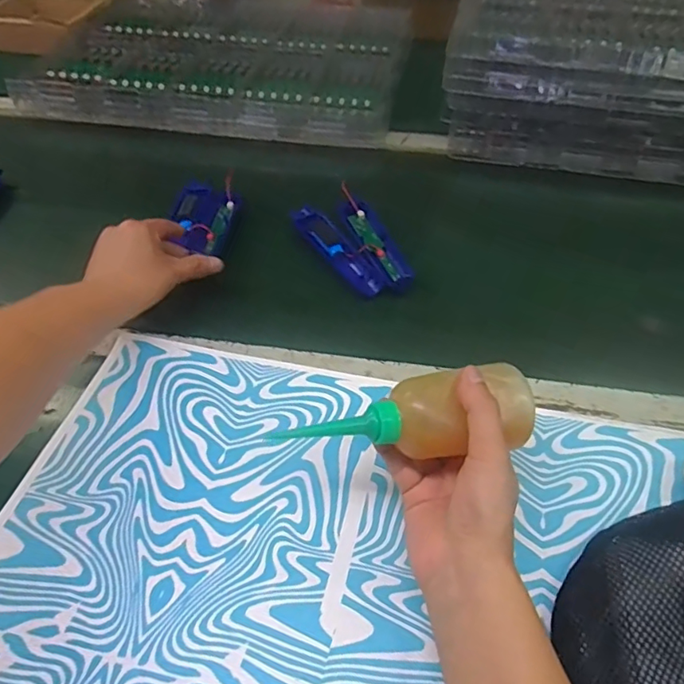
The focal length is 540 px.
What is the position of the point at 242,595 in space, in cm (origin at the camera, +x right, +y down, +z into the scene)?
(-7.1, 18.1, 38.1)

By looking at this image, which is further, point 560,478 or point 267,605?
point 560,478

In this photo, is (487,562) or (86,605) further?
(86,605)

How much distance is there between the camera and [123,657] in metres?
0.357

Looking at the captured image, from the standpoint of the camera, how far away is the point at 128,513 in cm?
42.7

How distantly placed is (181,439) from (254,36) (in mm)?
791

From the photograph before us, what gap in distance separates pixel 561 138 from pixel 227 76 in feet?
1.697

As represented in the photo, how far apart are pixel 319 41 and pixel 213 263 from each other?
0.598 meters

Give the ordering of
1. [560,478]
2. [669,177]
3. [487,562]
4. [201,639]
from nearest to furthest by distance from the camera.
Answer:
1. [487,562]
2. [201,639]
3. [560,478]
4. [669,177]

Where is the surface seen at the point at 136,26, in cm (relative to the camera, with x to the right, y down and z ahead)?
(-36.8, -56.5, 104.0)

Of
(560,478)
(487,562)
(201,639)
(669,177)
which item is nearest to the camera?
(487,562)

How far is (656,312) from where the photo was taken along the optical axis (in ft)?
1.785

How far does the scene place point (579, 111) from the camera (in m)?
0.698

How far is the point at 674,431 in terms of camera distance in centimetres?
45.4

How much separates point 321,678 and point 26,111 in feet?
2.832

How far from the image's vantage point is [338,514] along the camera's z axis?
418mm

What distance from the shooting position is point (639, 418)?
46.9 cm

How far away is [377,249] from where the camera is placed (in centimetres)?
62.9

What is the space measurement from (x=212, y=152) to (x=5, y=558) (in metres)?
0.591

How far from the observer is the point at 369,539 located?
405 millimetres

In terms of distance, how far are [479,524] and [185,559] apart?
0.730 feet

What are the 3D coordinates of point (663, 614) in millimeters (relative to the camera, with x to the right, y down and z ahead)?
(209, 177, 331)

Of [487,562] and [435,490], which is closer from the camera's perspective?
[487,562]
